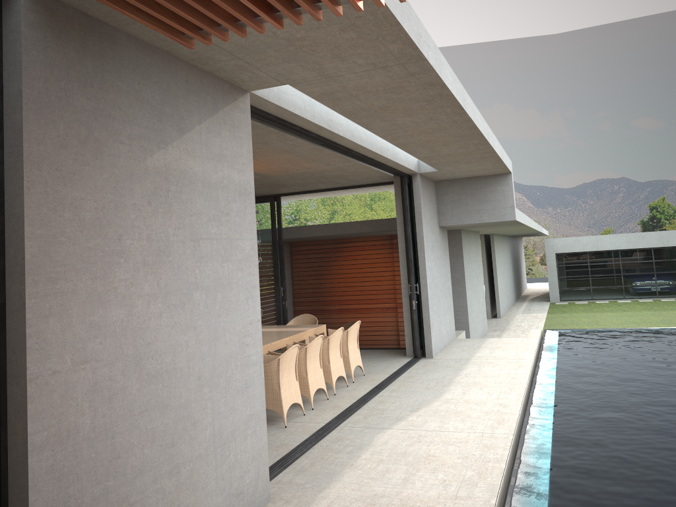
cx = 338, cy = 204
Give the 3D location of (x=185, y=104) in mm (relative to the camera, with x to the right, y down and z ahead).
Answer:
(-1041, -681, 3974)

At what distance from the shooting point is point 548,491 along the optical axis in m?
4.42

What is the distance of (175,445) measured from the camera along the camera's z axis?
11.7 feet

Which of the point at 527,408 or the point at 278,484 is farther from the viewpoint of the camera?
the point at 527,408

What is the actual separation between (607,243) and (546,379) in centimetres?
1891

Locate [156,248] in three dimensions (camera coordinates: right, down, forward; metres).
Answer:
(-1.11, 0.27, 3.56)

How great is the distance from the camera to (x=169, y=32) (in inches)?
121

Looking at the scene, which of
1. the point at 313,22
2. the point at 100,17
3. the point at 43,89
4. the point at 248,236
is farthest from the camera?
the point at 248,236

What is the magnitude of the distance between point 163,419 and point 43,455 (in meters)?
0.86

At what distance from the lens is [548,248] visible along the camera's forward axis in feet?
84.4

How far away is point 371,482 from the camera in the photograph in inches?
188

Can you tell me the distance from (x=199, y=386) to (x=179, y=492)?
0.62 m

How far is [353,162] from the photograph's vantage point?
8786 millimetres

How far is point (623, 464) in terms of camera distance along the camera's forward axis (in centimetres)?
485

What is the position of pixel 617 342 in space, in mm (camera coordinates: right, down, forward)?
(5105, 2516, 10653)

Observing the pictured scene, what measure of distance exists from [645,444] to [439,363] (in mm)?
4576

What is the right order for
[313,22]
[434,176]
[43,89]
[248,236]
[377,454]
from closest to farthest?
[43,89], [313,22], [248,236], [377,454], [434,176]

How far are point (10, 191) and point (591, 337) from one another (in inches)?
439

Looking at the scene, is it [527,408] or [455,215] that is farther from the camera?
[455,215]

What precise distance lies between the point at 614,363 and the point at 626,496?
5051 millimetres

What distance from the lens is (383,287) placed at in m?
15.2

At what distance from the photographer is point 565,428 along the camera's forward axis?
19.3 feet

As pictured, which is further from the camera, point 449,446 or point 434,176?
point 434,176
